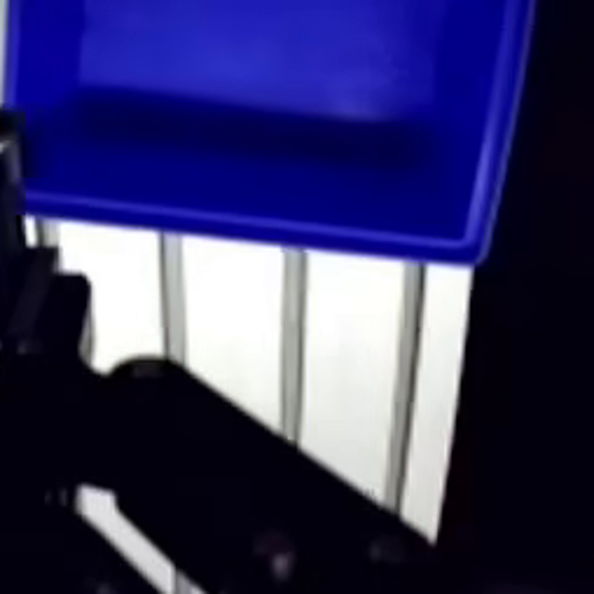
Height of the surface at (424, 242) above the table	7.3 cm
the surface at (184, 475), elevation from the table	24.0 cm
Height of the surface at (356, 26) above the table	0.0 cm
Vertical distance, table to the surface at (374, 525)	25.4 cm
